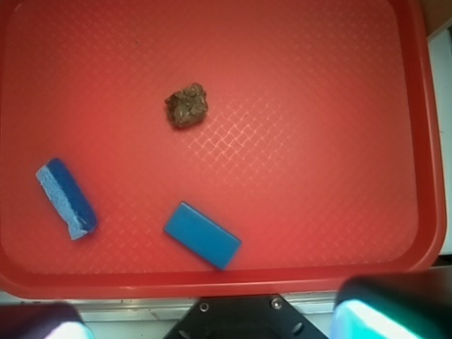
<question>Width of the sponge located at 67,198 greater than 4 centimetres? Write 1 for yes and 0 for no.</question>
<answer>0</answer>
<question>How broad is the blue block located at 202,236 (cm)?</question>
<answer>2.9</answer>
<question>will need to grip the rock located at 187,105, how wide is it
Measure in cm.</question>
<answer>3.5</answer>
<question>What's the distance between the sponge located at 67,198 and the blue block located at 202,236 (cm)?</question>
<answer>10.8</answer>
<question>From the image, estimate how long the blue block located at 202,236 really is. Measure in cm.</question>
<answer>5.8</answer>
